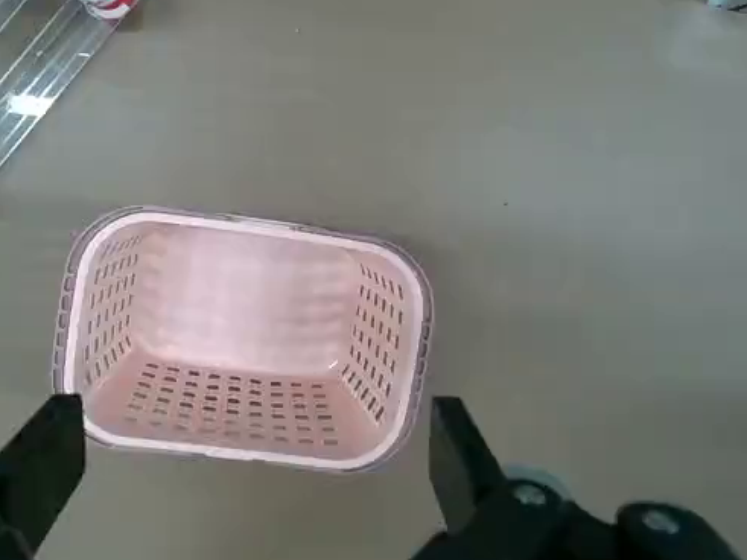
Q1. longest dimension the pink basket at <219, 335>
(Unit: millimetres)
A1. Looks like 299 mm.

